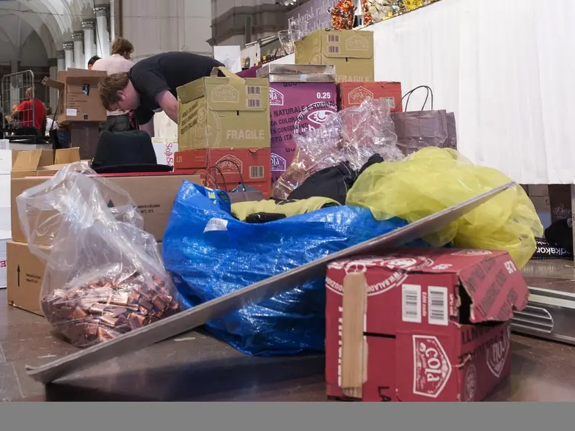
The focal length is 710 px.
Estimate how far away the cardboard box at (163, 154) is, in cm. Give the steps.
Endpoints: (169, 141), (169, 166)
Real size: about 21.8 cm
Apparent size = 166 - 141 = 25 px
Depth = focal length * real size / apparent size = 710 * 21.8 / 25 = 619.1 cm
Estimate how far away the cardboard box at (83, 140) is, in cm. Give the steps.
Endpoints: (85, 121), (85, 160)
Real size: about 37.2 cm
Apparent size = 160 - 121 = 39 px
Depth = focal length * real size / apparent size = 710 * 37.2 / 39 = 677.2 cm
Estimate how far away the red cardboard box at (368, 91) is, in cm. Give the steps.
Endpoints: (338, 96), (402, 96)
Real size: about 36.6 cm
Apparent size = 402 - 338 = 64 px
Depth = focal length * real size / apparent size = 710 * 36.6 / 64 = 406.0 cm
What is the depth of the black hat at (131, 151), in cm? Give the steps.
Endpoints: (92, 168), (172, 166)
Real size: about 38.9 cm
Apparent size = sqrt((172 - 92)^2 + (168 - 166)^2) = 80 px
Depth = focal length * real size / apparent size = 710 * 38.9 / 80 = 345.2 cm
